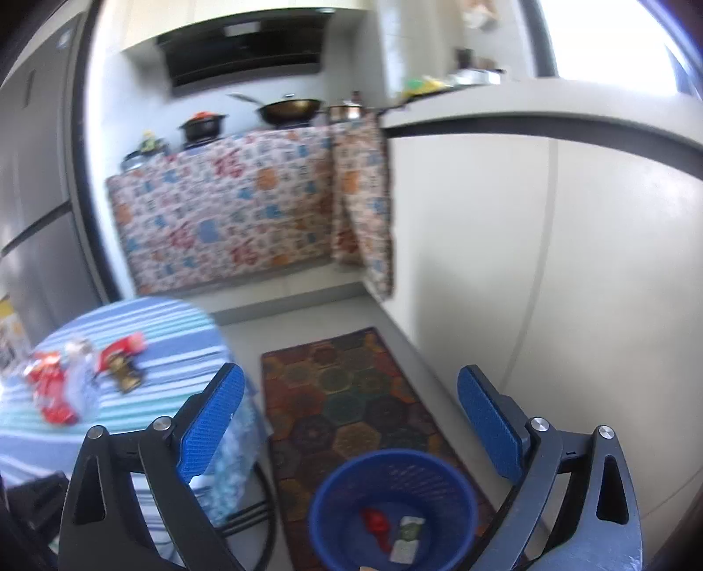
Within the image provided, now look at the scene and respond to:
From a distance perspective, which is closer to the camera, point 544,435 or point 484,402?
point 544,435

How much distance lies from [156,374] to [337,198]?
2.790ft

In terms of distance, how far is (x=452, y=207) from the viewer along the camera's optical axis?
1.639 ft

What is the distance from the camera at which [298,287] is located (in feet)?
3.861

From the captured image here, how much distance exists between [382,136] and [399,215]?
23.5cm

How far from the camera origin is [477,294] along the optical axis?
488mm

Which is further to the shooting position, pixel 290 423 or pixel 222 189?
pixel 222 189

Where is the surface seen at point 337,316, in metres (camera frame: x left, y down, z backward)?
(0.045, 0.108, -1.176)

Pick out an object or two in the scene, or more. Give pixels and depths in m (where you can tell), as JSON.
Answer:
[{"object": "patterned mat", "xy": [347, 395], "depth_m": 0.815}, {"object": "red scrap", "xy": [378, 525]}, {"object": "small white-and-green packet", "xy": [407, 538]}, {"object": "wok", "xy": [292, 110], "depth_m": 0.967}, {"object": "striped blue-and-white cloth", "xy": [145, 325], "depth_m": 0.412}, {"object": "floral cloth", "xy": [229, 211], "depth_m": 0.915}]

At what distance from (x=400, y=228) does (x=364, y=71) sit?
0.981m

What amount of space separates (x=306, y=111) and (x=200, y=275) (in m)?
0.845

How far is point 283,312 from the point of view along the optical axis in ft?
4.004

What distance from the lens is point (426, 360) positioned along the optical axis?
769 mm

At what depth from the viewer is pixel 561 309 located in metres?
0.298

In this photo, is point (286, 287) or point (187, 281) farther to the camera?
point (286, 287)

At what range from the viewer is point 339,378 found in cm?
87.9

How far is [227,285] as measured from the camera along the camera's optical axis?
1.063 meters

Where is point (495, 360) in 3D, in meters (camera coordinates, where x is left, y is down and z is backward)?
(-0.290, 0.134, -0.464)
